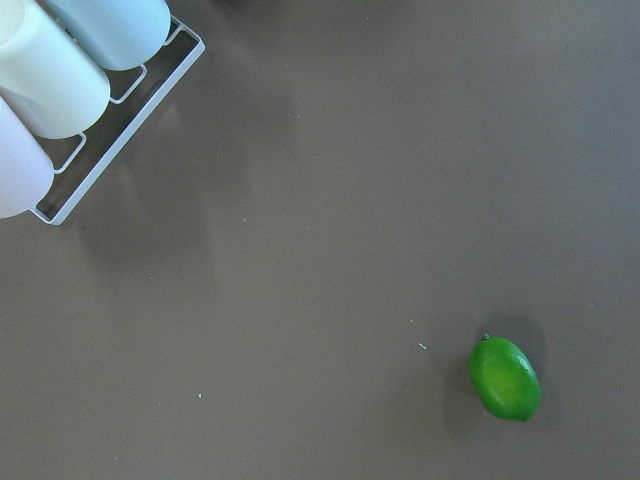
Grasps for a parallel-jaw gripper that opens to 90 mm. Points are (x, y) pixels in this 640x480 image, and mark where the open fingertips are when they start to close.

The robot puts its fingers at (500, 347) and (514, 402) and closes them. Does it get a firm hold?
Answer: No

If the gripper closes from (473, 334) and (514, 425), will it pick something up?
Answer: Yes

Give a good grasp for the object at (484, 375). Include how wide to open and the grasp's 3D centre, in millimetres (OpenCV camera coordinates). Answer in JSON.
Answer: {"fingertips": [[458, 386], [538, 367]], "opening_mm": 71, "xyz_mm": [155, 117, 406]}

